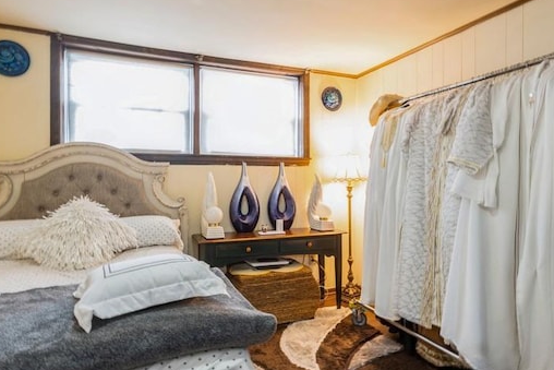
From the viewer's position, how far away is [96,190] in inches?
94.4

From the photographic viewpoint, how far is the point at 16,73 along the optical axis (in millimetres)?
2283

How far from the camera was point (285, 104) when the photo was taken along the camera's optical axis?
10.5 ft

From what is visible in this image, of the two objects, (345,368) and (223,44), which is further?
(223,44)

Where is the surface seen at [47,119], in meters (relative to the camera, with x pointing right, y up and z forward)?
(-1.68, 0.48, 2.38)

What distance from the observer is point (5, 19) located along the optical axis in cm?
216

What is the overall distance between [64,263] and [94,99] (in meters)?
1.38

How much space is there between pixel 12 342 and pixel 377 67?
3.14 m

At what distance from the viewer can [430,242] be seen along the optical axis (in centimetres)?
184

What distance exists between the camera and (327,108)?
3.25 metres

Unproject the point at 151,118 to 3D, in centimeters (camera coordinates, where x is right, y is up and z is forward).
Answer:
(-105, 55, 272)

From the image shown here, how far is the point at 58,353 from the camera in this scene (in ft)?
2.79

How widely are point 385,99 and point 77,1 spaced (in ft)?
6.79

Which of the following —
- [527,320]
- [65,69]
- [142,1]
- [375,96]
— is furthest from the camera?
[375,96]

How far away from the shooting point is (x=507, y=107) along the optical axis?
1477 millimetres

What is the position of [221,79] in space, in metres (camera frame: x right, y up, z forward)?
(-0.49, 0.95, 2.95)

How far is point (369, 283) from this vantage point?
7.43ft

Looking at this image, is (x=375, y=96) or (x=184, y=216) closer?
(x=184, y=216)

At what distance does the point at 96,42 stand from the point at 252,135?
1.43 meters

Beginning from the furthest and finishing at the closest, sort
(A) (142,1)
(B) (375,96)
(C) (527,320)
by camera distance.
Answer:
(B) (375,96), (A) (142,1), (C) (527,320)

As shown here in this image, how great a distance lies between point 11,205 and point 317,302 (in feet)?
7.58

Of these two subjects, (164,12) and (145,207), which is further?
(145,207)

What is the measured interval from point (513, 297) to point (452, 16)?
5.68ft
